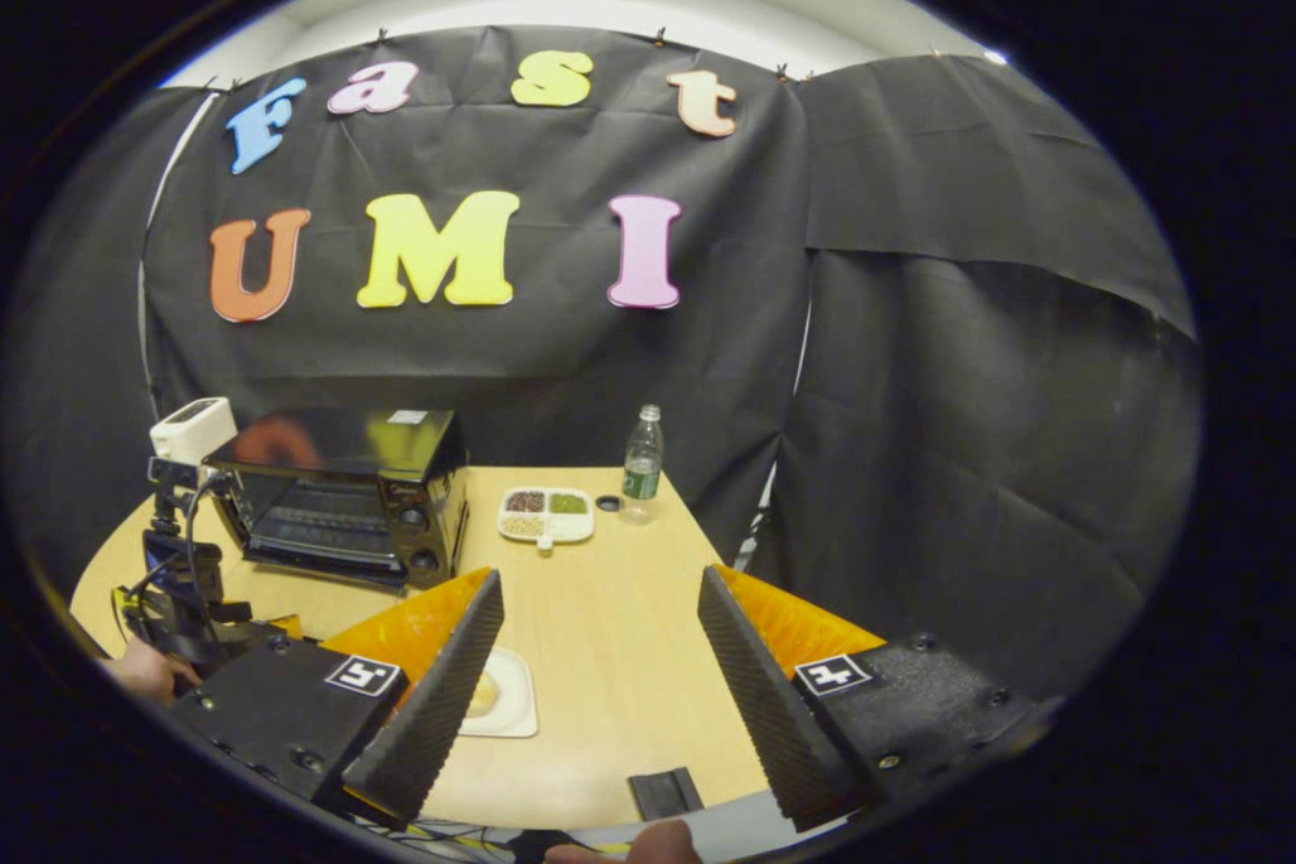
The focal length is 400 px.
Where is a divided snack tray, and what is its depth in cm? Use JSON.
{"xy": [547, 508], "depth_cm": 64.3}
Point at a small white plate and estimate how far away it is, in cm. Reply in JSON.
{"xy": [508, 720], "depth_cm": 28.2}
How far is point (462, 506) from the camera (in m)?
0.586
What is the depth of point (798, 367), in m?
1.003
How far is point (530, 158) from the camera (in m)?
0.752
